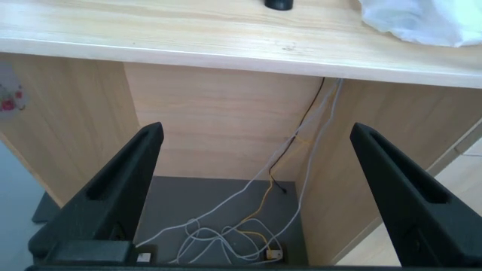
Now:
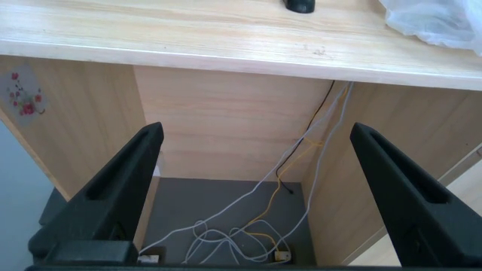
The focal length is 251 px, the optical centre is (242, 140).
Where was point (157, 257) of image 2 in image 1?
[148, 255]
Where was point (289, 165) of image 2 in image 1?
[282, 164]
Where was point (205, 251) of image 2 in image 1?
[197, 250]
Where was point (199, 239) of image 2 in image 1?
[191, 237]
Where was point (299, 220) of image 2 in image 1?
[290, 218]
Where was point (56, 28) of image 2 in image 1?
[27, 24]
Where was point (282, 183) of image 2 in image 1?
[275, 182]
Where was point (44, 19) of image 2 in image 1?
[17, 15]
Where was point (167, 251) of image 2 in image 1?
[159, 249]
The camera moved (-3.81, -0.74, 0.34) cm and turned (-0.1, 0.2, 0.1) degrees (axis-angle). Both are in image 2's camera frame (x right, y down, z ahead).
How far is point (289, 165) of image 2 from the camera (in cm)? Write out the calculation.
Match in image 1: (282, 164)
Lens distortion: small
With the camera's turn undone = (282, 164) rotated by (0.1, -0.2, -0.1) degrees = (281, 163)
Parallax in x = 281 - 289 = -8 px, too small to triangulate
Depth by eye ≈ 117.1 cm
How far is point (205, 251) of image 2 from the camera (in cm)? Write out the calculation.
Match in image 1: (197, 250)
Lens distortion: small
With the camera's turn undone = (197, 250) rotated by (0.1, -0.2, -0.1) degrees = (196, 250)
Parallax in x = 196 - 205 = -9 px, too small to triangulate
Depth by eye ≈ 102.9 cm
